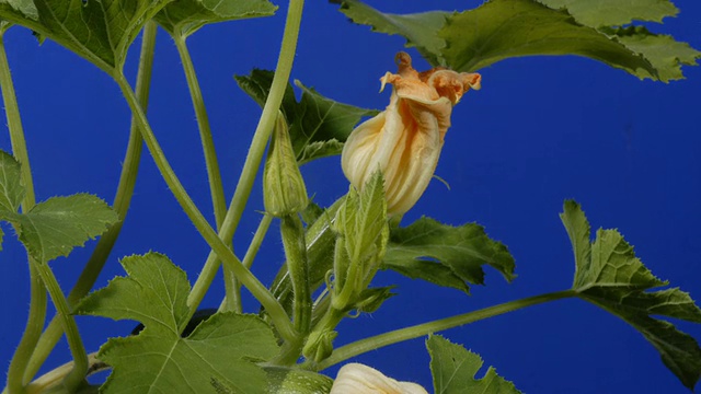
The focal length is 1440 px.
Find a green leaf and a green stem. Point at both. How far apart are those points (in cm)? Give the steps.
Green leaf: at (308, 116), depth ~ 95.5 cm
Green stem: at (119, 208), depth ~ 90.5 cm
Gap in the image plane ~ 13.2 cm
Depth gap = 95.5 - 90.5 = 5.0 cm
Straight-line distance = sqrt(gap in the image plane**2 + depth gap**2) = sqrt(13.2**2 + 5.0**2) = 14.1 cm
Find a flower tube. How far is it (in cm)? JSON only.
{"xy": [406, 132], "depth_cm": 77.5}
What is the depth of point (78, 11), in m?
0.757
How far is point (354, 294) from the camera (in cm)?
76.7
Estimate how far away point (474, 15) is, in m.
0.856
